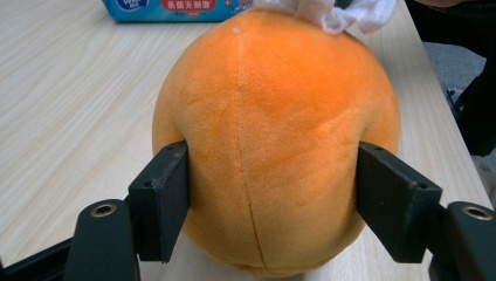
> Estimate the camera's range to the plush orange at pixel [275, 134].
About 7.5 centimeters
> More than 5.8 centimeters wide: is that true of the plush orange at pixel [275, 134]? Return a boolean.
True
